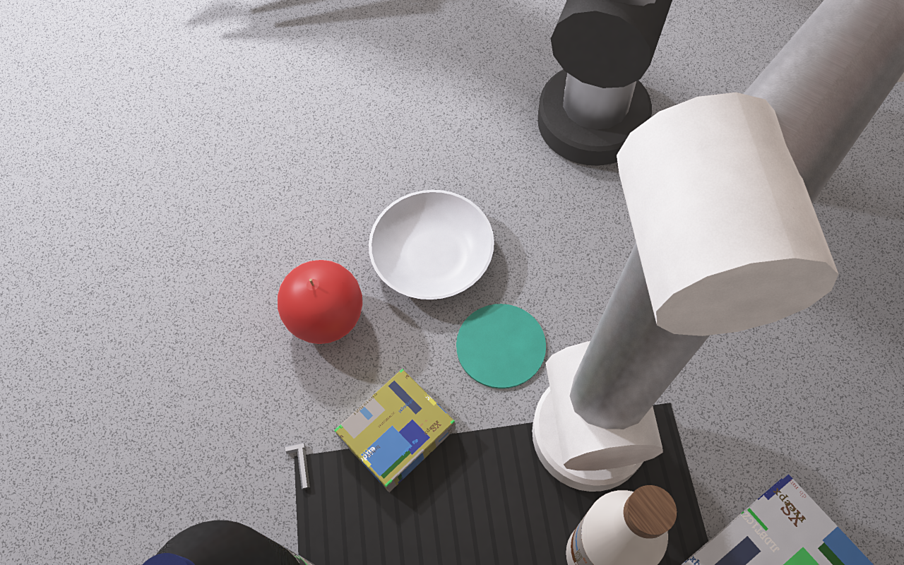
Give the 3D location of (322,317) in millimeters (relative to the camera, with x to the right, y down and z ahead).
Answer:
(-123, 33, 722)

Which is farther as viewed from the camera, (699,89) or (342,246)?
(699,89)

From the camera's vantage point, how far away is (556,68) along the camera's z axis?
3.056 ft

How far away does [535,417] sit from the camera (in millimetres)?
706

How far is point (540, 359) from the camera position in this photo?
761mm

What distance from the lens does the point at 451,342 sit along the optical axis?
777 mm

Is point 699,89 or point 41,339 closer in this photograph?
point 41,339

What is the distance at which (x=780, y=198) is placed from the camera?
334 mm

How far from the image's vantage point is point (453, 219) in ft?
2.726

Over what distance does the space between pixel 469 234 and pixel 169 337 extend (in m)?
0.331

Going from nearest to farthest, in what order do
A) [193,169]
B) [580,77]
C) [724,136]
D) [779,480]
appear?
1. [724,136]
2. [779,480]
3. [580,77]
4. [193,169]

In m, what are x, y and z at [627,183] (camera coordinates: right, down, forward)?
(0.088, -0.049, 0.382)

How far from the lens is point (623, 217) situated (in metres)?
0.835

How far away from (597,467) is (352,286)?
28.5 centimetres

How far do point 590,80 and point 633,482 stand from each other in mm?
390

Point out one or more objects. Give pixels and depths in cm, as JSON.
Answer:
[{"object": "coaster", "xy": [501, 346], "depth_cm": 76.9}, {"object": "hex key", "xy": [301, 462], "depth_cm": 72.0}]

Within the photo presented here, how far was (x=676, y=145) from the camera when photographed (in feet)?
1.163

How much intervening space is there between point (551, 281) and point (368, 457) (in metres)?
0.264
